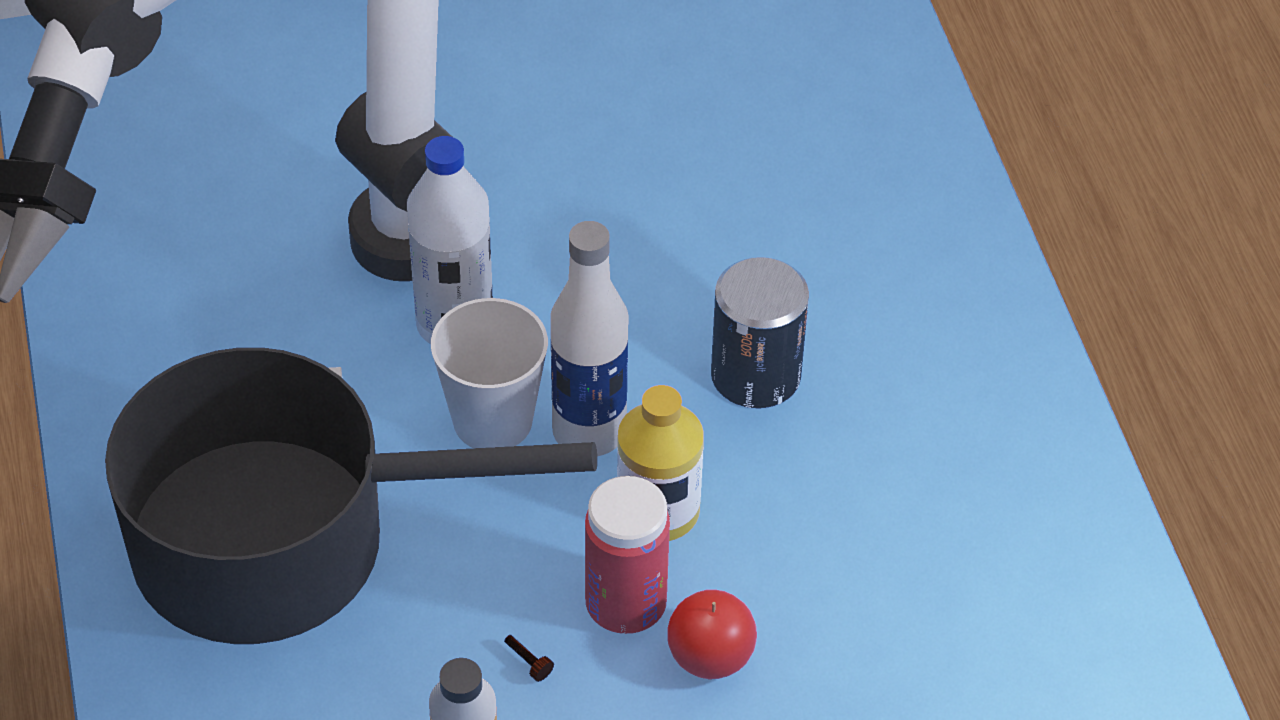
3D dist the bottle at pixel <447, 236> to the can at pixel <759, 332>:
0.26 metres
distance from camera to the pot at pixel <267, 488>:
2.14 metres
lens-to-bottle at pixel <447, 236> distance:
2.13 metres
